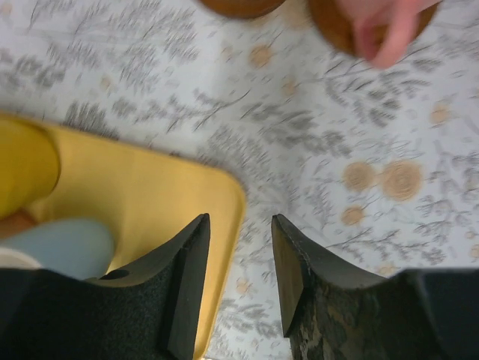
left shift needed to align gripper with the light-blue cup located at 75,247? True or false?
True
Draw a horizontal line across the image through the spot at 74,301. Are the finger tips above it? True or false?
True
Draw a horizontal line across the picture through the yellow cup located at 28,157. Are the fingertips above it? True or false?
False
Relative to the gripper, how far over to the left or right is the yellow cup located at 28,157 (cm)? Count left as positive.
18.0
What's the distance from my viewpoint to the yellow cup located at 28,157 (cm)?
24.5
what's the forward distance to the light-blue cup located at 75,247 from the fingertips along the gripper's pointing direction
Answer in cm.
2.8
